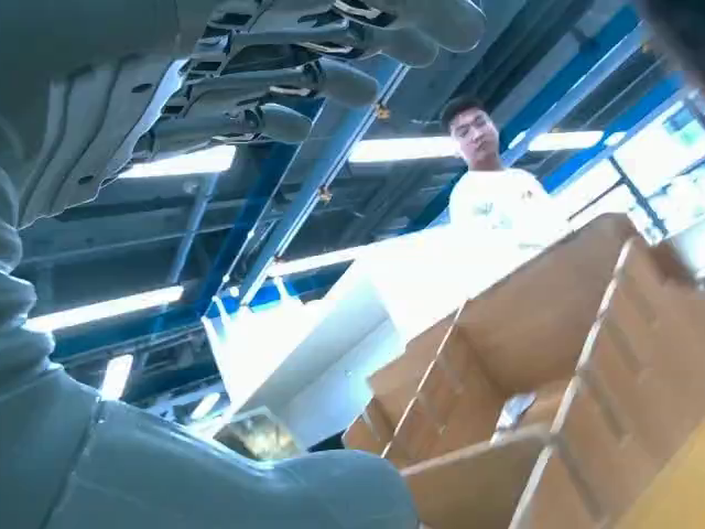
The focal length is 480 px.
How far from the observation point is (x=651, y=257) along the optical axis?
0.18 metres

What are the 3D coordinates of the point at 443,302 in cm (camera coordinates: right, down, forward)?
(8.9, 3.7, 46.0)

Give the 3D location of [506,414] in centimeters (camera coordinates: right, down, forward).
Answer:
(7.9, 7.7, 23.8)

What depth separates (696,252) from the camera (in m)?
1.94

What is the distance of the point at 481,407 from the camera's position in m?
0.24

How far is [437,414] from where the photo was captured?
0.737 ft

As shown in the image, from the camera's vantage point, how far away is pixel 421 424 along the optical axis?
0.22 m

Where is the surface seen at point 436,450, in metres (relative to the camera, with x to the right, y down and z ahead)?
(0.039, 0.087, 0.218)

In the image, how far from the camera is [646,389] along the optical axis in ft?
0.47

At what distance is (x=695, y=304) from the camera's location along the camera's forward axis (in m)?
0.18

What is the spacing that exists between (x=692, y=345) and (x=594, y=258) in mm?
50

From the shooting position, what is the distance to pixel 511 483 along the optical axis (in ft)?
0.42

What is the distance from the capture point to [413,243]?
479 mm
